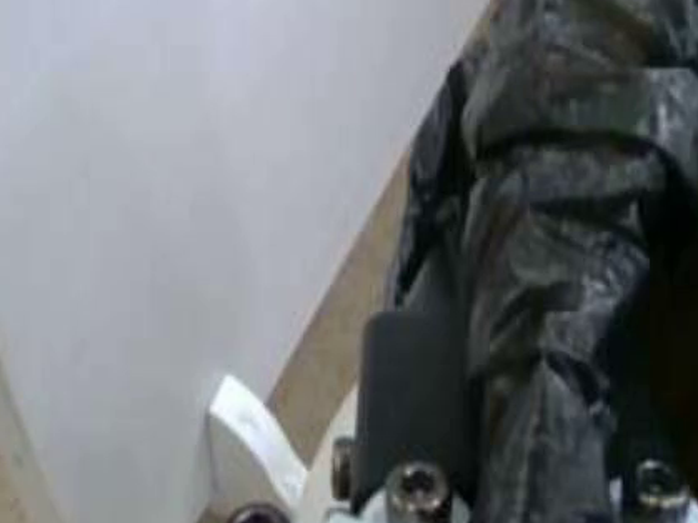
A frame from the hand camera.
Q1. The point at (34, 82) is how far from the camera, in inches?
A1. ~10.5 inches

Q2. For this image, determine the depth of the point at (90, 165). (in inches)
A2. ~12.2 inches

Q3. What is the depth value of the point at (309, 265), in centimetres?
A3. ~58.5 centimetres

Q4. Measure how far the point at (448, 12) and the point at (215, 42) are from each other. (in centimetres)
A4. ~37.5 centimetres

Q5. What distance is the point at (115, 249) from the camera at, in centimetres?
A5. ~34.6 centimetres

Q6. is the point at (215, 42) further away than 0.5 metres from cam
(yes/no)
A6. no

